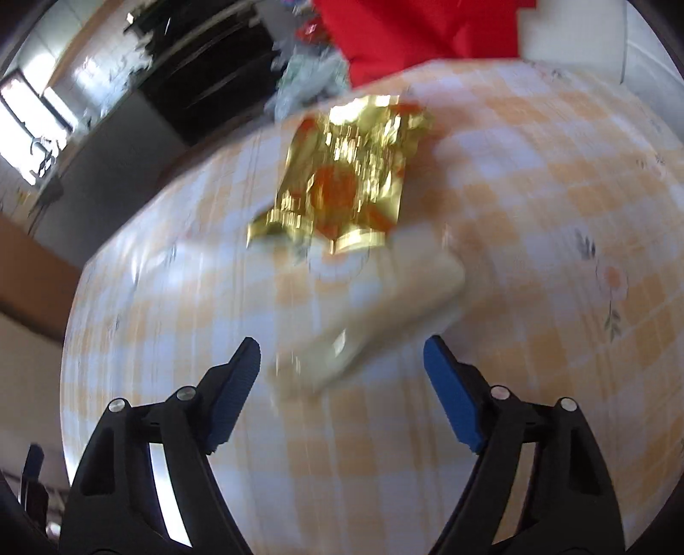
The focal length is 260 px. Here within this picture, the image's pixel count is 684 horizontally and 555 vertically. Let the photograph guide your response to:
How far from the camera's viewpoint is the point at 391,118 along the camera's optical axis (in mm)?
159

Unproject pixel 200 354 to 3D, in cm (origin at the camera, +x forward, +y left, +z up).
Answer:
(16.2, 10.2, -5.8)

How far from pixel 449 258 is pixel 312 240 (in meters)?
0.087

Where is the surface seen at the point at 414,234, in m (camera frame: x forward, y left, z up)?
(0.147, -0.042, 0.023)

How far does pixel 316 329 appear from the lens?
0.142 metres

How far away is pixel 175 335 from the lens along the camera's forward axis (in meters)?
0.179

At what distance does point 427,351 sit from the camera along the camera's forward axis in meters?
0.106

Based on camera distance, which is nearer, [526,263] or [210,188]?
[526,263]

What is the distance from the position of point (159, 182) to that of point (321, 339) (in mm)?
2045

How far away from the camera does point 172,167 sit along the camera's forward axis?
1541 millimetres

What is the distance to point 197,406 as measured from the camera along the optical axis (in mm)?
64

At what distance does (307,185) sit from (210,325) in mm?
122

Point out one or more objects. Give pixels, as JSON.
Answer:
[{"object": "pale clear wrapper", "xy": [376, 312]}]

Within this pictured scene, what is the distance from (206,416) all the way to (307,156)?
0.186m

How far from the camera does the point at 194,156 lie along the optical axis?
1542 millimetres

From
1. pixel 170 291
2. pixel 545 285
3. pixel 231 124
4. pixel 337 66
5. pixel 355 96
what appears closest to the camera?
pixel 545 285

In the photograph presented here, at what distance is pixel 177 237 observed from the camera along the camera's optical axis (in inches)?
9.40

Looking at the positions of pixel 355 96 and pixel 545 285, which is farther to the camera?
pixel 355 96
